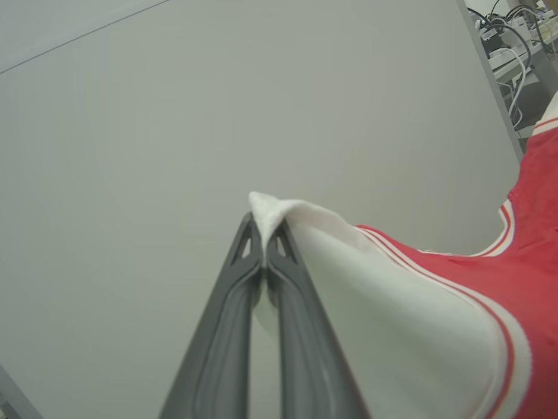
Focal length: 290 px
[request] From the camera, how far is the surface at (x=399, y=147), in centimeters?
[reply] About 61.9 centimeters.
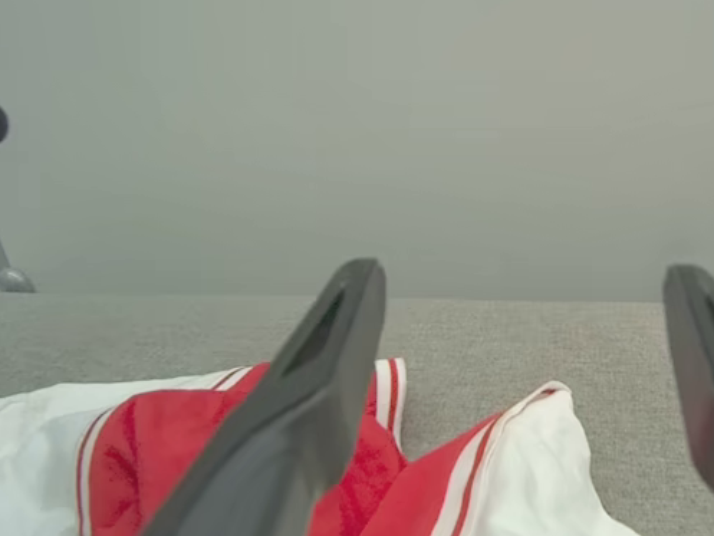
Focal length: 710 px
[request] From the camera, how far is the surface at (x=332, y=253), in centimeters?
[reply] About 73.3 centimeters.
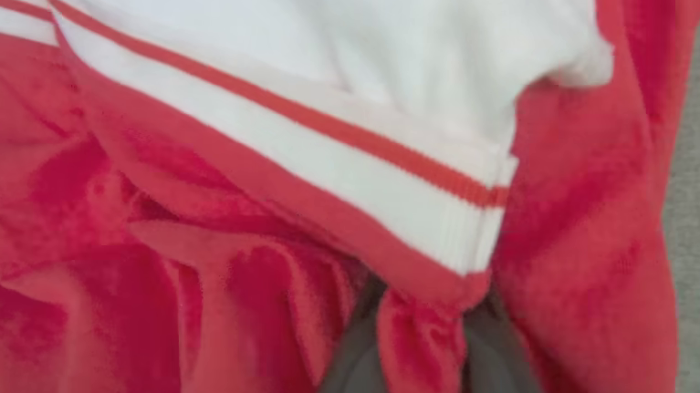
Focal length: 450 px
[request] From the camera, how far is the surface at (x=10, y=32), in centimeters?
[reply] About 15.3 centimeters.
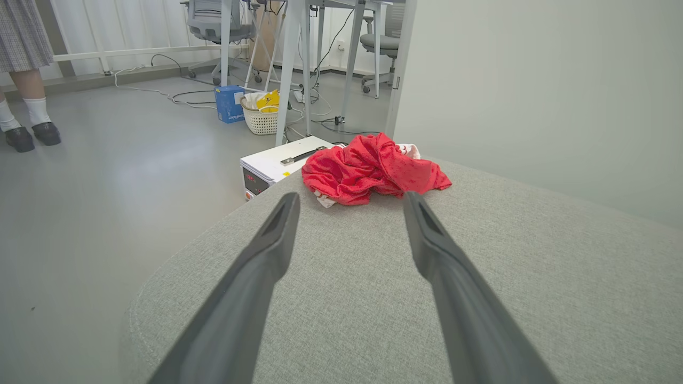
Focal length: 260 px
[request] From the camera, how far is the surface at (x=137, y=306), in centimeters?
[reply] About 25.2 centimeters.
